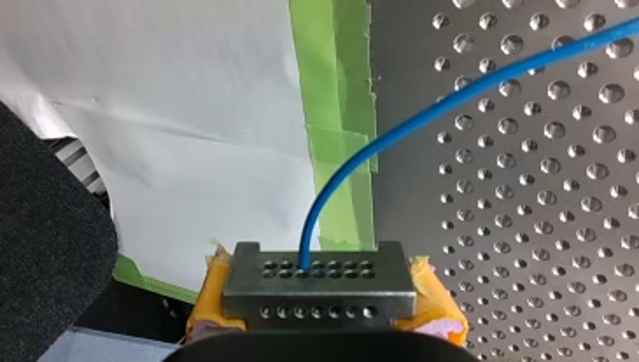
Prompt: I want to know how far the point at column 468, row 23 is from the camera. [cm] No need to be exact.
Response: 23 cm.

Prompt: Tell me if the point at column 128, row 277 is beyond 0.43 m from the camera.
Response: Yes.

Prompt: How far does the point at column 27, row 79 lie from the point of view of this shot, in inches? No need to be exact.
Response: 18 in.

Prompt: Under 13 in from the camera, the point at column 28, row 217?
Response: No.

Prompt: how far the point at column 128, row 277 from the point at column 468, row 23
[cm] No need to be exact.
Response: 46 cm.

